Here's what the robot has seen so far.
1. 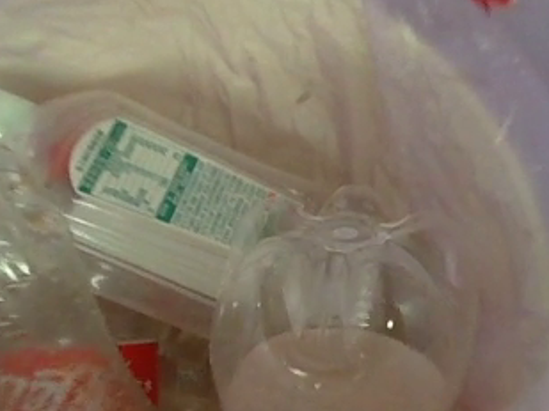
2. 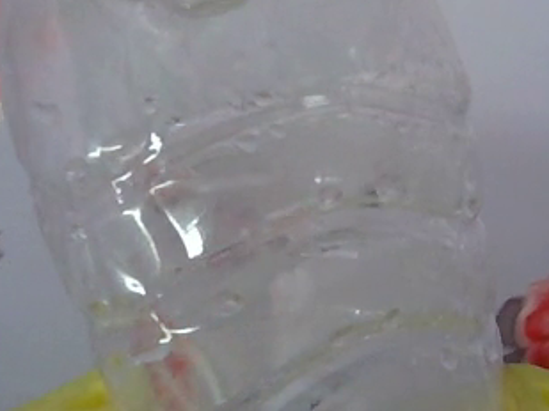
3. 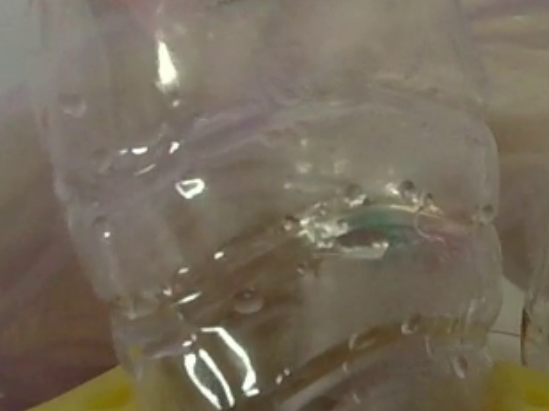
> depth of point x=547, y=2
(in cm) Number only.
18.1
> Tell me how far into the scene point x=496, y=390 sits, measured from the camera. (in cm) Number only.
8.2
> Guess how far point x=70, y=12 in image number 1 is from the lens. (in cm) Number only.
25.9
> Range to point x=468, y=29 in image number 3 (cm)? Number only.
18.9
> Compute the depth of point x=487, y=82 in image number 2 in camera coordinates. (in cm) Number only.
42.6
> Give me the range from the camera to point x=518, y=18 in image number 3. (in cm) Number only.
18.6
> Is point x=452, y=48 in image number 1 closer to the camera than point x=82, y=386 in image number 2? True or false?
false
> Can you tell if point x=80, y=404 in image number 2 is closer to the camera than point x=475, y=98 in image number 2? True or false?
true
